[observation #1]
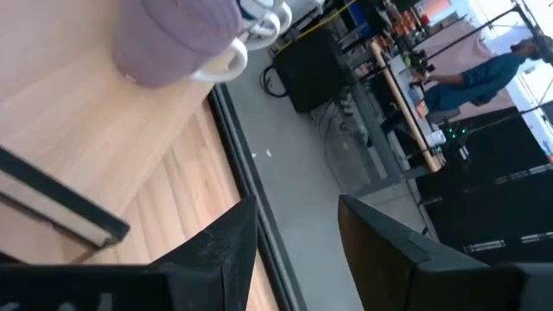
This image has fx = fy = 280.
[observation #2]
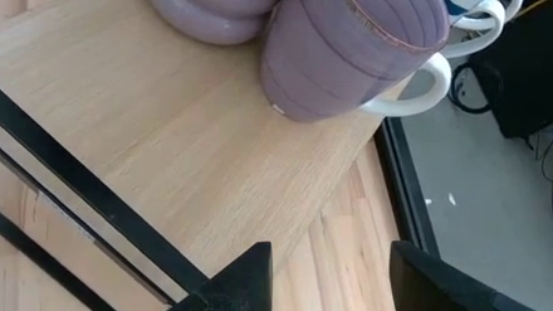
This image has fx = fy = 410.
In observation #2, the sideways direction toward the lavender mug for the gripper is right.
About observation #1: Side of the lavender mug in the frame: left.
